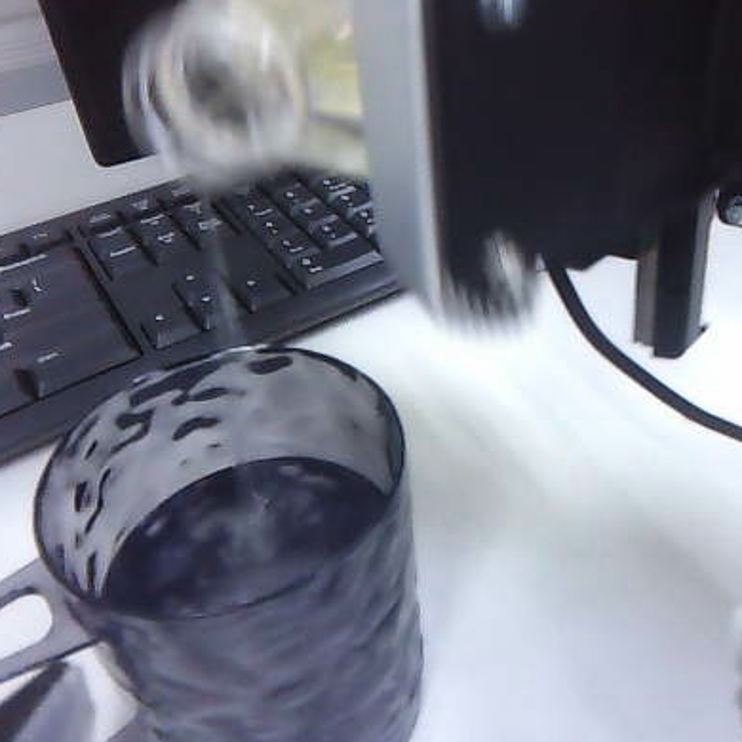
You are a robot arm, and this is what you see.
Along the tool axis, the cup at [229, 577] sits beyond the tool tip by 108 millimetres.
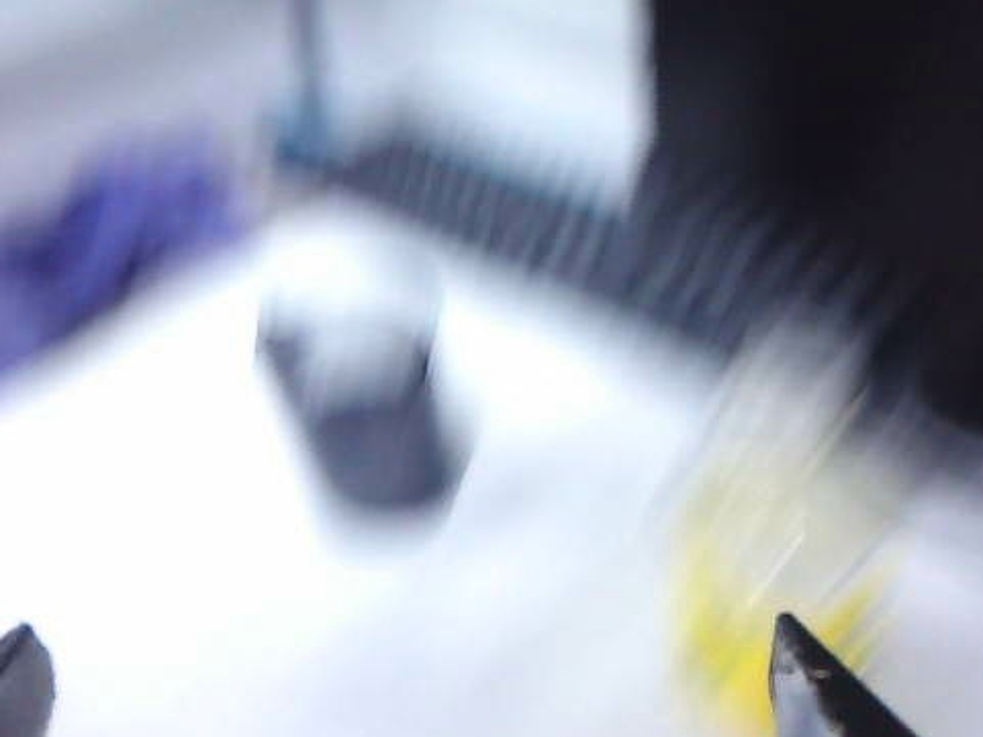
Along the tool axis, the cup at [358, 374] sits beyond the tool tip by 242 millimetres.
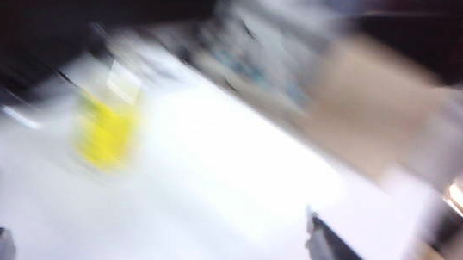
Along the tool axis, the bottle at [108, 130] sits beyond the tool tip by 264 millimetres.
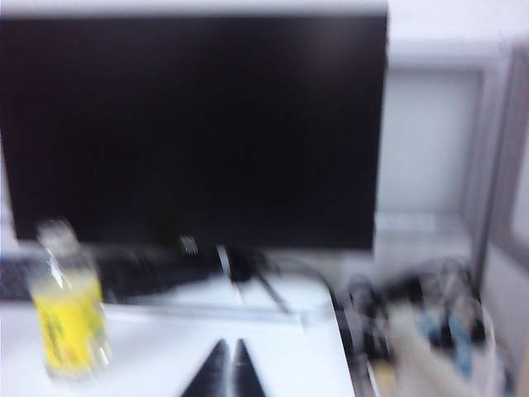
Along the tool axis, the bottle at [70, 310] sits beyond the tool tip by 204 millimetres.
